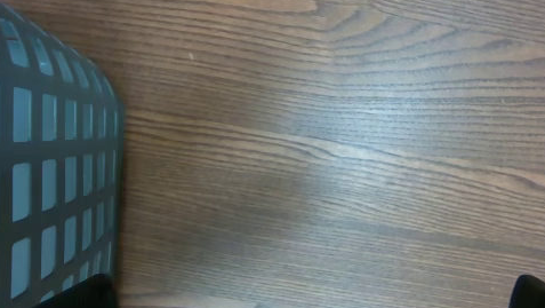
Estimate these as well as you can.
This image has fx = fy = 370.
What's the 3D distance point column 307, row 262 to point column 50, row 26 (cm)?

About 31.0 cm

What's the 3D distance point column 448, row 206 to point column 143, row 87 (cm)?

About 30.1 cm

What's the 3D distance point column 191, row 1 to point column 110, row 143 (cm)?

About 14.2 cm

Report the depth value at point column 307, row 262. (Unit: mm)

About 345 mm

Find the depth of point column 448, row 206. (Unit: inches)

About 13.3 in

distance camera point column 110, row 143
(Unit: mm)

About 304 mm

